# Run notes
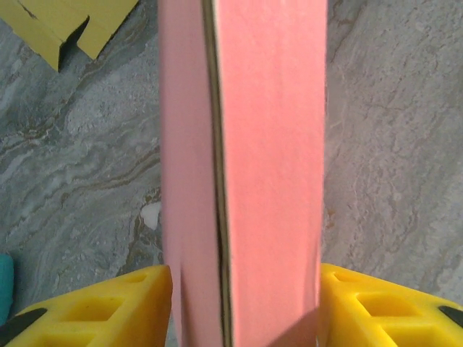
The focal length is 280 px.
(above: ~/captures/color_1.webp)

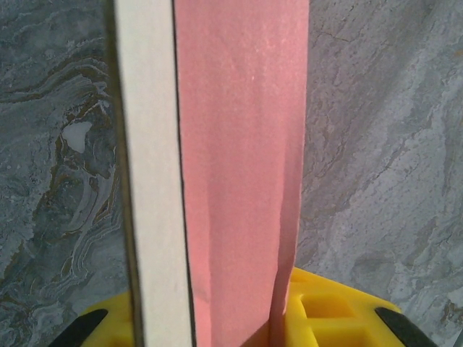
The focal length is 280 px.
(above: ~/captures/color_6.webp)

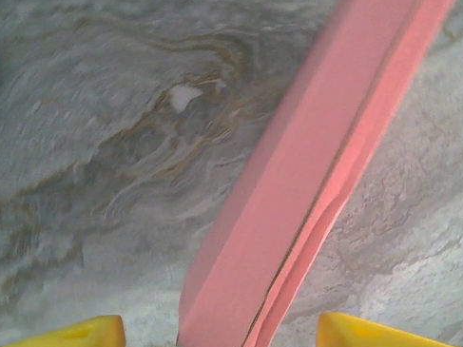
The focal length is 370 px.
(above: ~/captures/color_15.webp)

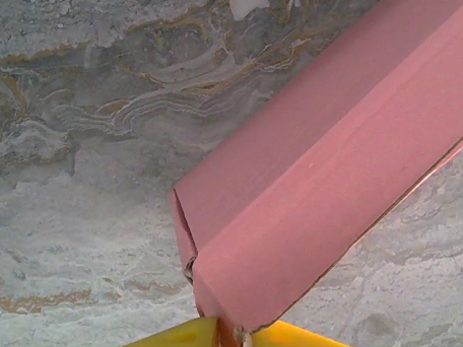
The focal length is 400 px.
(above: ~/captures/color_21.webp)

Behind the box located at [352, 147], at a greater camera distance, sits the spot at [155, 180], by 129 mm.
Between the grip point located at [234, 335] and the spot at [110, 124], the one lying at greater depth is the spot at [110, 124].
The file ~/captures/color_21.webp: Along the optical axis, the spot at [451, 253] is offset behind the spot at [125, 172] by 36 mm.
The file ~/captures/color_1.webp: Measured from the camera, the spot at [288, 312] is 64 mm away.
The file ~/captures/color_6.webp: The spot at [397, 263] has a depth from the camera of 189 mm.
